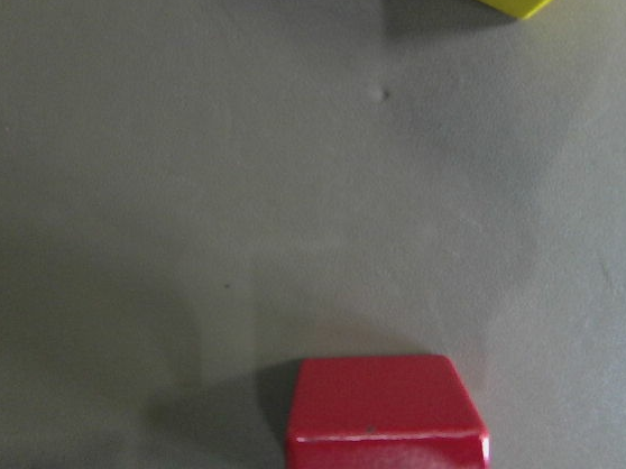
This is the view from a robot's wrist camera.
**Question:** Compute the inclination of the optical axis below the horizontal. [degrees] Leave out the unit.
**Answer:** 81

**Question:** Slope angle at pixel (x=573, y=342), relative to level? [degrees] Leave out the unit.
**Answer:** 0

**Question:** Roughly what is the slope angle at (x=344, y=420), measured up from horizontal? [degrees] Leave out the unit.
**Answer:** 88

